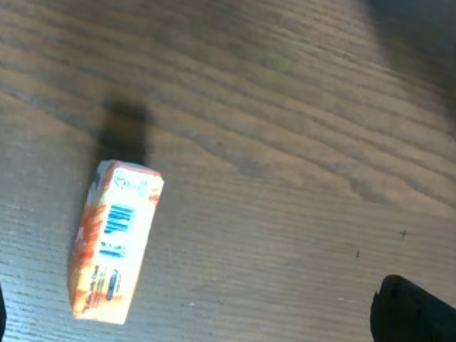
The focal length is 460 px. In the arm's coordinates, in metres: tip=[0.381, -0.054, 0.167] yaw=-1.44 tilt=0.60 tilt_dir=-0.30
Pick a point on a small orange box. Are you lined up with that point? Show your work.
Small orange box: pixel (127, 187)
Going straight down, the gripper lands at: (111, 232)
Error right in the image ≈ 0.008 m
Error up in the image ≈ 0.020 m
Image right, in the arm's axes = (cos(yaw), sin(yaw)) = (cos(-1.44), sin(-1.44)) = (0.130, -0.991)
Image up, in the arm's axes = (-sin(yaw), cos(yaw)) = (0.991, 0.130)
Move = error right * image right + error up * image up = 0.008 * (0.130, -0.991) + 0.020 * (0.991, 0.130) = (0.021, -0.005) m
Goal = tip + move = (0.381, -0.054) + (0.021, -0.005) = (0.402, -0.059) m
Distance to move = sqrt(0.021^2 + (-0.005)^2) = 0.022 m
Lined up (within 0.02 m)? 0.022 >= 0.02, so no
